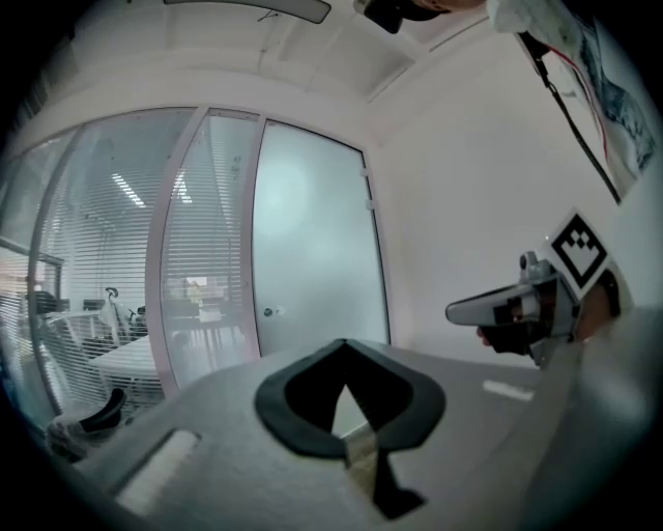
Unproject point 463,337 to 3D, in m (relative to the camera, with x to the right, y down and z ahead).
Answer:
(0.794, 0.475, 0.763)

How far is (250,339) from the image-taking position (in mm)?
578

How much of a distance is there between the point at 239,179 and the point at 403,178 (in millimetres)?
1188

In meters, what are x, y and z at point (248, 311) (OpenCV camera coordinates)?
(-0.381, 0.211, 0.596)

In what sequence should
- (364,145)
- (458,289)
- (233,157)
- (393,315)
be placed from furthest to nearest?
(364,145) → (393,315) → (458,289) → (233,157)

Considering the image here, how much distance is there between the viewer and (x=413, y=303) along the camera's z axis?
1.107 metres

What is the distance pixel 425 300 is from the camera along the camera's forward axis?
102.4 cm

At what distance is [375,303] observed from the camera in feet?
3.257

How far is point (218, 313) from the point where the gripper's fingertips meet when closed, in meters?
0.671

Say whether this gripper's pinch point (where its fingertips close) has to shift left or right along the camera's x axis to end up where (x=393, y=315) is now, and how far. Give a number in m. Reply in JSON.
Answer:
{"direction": "right", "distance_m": 0.382}

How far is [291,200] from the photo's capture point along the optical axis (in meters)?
0.806

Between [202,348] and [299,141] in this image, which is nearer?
[202,348]

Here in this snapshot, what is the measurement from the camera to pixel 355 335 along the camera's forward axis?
2.866ft

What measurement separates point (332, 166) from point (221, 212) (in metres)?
0.783

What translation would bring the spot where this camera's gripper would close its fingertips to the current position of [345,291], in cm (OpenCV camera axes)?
(4.0, 11.9, 77.8)

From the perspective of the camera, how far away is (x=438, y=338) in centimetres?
90.7

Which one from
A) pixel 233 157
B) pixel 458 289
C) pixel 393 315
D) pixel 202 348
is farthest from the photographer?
pixel 393 315

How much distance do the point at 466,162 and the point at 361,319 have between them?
3.998 feet

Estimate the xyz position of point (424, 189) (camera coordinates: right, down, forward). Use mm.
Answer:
(645, -542, 1007)

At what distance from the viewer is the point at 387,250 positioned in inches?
43.16

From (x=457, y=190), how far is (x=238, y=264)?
1.303m

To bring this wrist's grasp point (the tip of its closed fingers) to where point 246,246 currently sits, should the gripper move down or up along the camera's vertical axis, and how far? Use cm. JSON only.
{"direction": "up", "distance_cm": 12.5}

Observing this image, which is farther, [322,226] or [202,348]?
[322,226]

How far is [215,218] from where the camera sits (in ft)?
1.894

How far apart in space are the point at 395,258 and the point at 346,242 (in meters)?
0.425

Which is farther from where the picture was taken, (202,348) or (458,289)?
(458,289)

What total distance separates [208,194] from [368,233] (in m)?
0.957
